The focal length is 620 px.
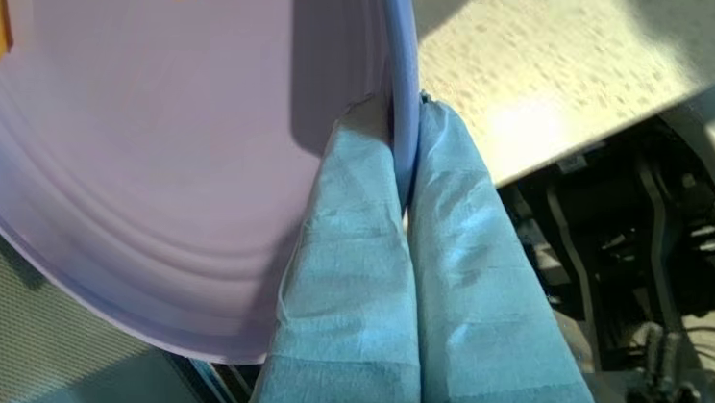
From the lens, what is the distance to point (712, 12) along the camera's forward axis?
217mm

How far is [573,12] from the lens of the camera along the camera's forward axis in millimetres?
238

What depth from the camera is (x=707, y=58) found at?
22.5cm

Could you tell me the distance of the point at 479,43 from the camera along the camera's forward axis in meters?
0.262

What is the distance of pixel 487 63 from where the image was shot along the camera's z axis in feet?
0.869

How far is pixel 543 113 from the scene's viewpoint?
10.43 inches

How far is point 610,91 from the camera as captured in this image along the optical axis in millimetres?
248
